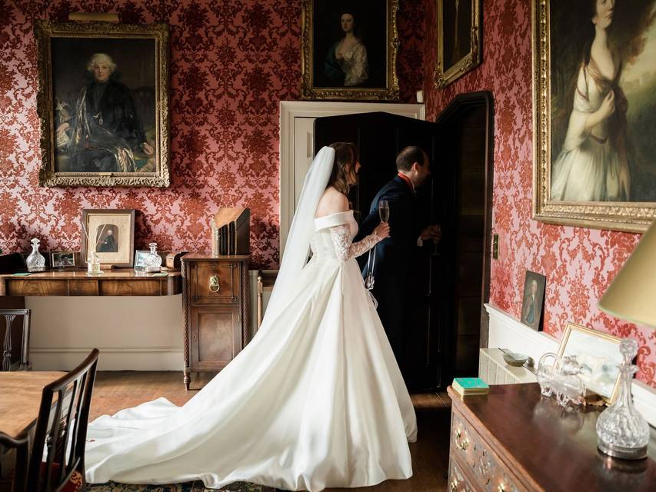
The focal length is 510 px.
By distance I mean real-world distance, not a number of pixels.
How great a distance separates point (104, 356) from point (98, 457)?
2.45 meters

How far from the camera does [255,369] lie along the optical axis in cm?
332

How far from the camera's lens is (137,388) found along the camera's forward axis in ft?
15.7

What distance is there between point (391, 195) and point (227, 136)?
196 centimetres

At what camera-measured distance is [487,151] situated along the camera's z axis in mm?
3538

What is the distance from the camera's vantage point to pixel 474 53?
12.0 feet

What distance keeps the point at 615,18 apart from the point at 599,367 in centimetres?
141

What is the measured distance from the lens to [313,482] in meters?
2.85

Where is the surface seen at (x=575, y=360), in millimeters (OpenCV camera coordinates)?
(996, 459, 2058)

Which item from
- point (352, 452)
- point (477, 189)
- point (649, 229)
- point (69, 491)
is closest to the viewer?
point (649, 229)

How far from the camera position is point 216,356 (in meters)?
4.80

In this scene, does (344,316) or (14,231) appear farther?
(14,231)

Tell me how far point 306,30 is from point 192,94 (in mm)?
1303

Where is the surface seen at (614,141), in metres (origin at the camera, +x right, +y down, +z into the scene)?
(1.18, -0.43, 2.11)

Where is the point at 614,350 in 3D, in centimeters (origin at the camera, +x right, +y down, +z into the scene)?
(114, 42, 203)

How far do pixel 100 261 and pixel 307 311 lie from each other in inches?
111

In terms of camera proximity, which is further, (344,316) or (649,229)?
(344,316)

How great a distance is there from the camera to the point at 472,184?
4640 mm

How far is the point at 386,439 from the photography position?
3.08 metres

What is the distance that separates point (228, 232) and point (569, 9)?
11.1ft

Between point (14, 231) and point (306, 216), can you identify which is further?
point (14, 231)

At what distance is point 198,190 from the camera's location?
206 inches

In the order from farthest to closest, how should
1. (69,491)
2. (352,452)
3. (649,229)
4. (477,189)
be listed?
(477,189) > (352,452) > (69,491) > (649,229)
